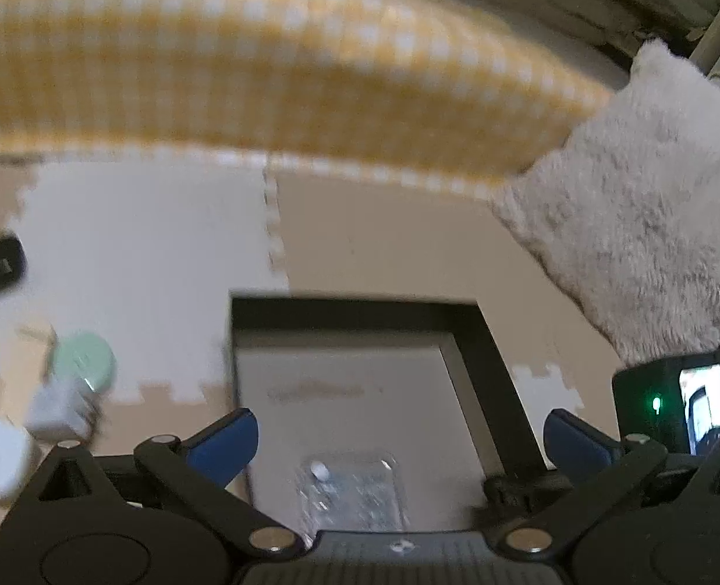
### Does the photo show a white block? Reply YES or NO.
YES

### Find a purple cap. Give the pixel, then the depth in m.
I don't see any purple cap in this image.

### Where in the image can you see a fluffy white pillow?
664,213

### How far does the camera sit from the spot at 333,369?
about 0.35 m

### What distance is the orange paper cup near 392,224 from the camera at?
I can't spot any orange paper cup.

